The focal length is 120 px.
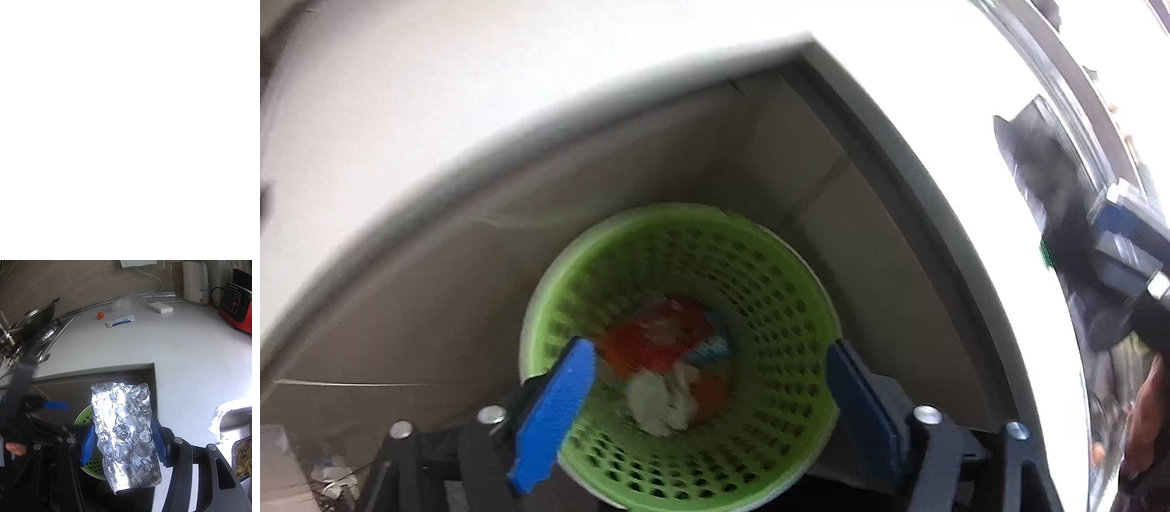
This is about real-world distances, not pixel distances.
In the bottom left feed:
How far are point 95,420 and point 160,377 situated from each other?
0.158 m

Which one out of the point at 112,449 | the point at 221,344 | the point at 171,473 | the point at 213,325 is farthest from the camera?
the point at 213,325

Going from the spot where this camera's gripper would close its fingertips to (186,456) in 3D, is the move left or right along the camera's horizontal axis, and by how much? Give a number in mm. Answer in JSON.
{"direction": "right", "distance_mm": 37}

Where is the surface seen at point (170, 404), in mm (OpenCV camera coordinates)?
(75, 31, 189)

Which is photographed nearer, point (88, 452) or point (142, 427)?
point (88, 452)

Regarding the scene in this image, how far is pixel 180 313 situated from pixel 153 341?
0.244 metres

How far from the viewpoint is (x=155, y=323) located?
0.350 m

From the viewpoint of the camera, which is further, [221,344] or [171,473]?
[221,344]

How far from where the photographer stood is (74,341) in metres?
0.400

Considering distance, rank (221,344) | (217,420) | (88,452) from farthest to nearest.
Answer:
1. (221,344)
2. (217,420)
3. (88,452)

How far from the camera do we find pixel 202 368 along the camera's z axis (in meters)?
0.215

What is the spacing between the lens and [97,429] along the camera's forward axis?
10.6cm

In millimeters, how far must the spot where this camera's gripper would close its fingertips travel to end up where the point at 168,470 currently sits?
101

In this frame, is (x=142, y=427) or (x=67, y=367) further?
(x=67, y=367)

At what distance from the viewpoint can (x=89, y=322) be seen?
480 mm

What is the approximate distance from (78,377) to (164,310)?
1.306 feet

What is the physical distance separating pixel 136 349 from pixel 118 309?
0.356 m

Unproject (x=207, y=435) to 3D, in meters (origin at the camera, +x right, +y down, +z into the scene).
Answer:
(0.129, 0.078, 0.142)

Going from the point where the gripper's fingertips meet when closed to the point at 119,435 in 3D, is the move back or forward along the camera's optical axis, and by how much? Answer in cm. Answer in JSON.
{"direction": "back", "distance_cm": 2.2}

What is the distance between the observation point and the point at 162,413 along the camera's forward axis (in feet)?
0.604

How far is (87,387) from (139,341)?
207 mm

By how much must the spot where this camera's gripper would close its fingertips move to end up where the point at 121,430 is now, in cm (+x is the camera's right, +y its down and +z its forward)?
(-0.3, 0.4, -2.0)

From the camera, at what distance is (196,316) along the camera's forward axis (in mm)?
348

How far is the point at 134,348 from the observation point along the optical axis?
0.953 ft

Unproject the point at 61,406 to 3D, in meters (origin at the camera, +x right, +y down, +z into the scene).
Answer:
(-0.147, 0.046, 0.242)

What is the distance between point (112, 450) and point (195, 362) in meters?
0.236

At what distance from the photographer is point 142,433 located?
106mm
